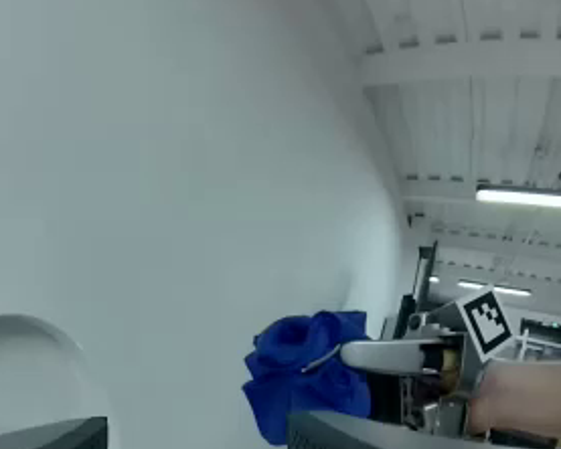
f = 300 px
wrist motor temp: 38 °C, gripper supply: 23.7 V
**Give me the depth of point (171,280). (Unit: millimeters) Digits only.**
594

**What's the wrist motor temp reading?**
38 °C

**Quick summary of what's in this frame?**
A wrist-view shot of a bunched blue cloth by a gripper against a smooth white surface, with another device carrying a square black-and-white marker and a ceiling with strip lights behind.

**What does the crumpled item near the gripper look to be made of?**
Soft fabric

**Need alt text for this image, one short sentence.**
Robot gripper near a crumpled blue cloth in front of a plain white surface.

**Compare point (351,316) with the cloth at (304,381): which one is closer to the camera?**
cloth at (304,381)

